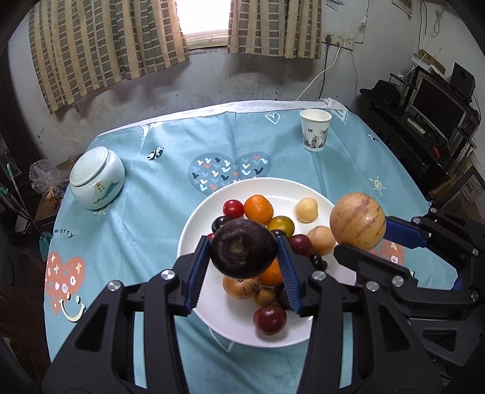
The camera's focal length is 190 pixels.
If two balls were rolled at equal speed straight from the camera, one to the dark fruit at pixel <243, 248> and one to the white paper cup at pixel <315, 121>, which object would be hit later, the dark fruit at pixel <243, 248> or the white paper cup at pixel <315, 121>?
The white paper cup
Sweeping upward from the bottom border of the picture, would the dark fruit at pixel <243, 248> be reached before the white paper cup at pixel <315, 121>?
Yes
